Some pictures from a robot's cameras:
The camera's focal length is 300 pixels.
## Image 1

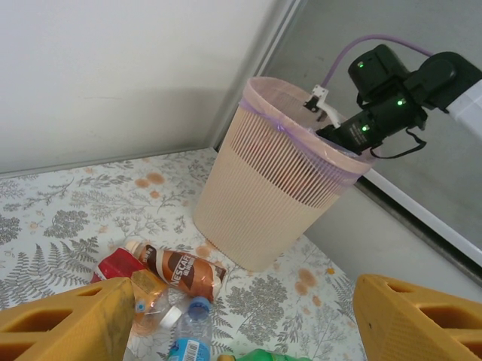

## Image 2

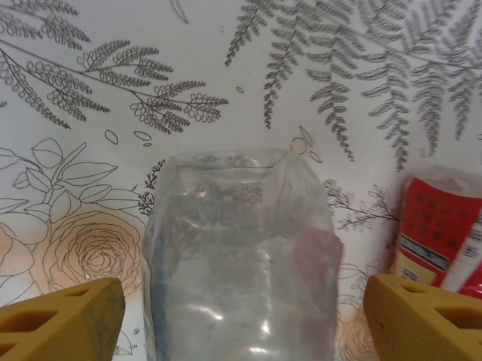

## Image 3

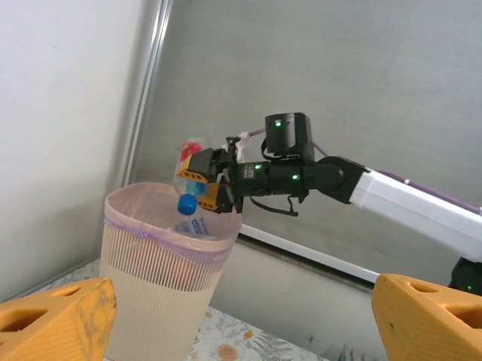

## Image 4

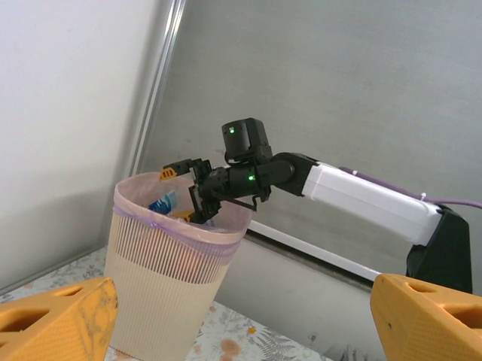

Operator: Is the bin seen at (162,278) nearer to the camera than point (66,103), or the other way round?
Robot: the bin seen at (162,278)
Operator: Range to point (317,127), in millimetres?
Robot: approx. 765 millimetres
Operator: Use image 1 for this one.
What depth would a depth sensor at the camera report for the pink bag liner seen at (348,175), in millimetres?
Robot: approx. 433 millimetres
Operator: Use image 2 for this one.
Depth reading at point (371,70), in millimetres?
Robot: approx. 126 millimetres
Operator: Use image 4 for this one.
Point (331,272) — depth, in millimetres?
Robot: approx. 813 millimetres
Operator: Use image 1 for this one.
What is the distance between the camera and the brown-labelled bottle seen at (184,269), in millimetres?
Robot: approx. 448 millimetres
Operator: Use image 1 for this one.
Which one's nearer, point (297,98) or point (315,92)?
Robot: point (315,92)
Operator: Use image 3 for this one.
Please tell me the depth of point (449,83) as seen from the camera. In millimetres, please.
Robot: approx. 677 millimetres
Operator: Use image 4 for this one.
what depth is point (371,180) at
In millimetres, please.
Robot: approx. 434 millimetres
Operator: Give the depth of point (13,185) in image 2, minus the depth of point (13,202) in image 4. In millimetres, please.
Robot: -511 millimetres
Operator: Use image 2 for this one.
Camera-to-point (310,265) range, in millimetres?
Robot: approx. 138 millimetres
